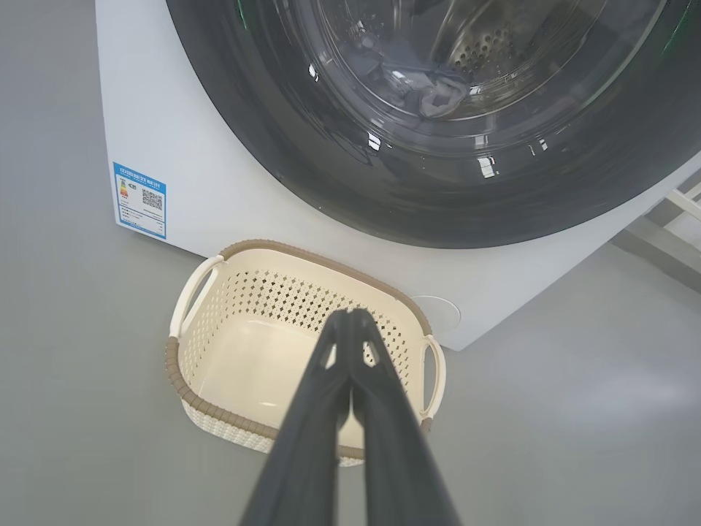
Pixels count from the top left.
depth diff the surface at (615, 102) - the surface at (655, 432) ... -38.8 cm
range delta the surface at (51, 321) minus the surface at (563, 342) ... -32.3 cm
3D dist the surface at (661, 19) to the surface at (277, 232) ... 41.7 cm
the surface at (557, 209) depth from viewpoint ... 33.2 cm
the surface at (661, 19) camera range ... 23.6 cm
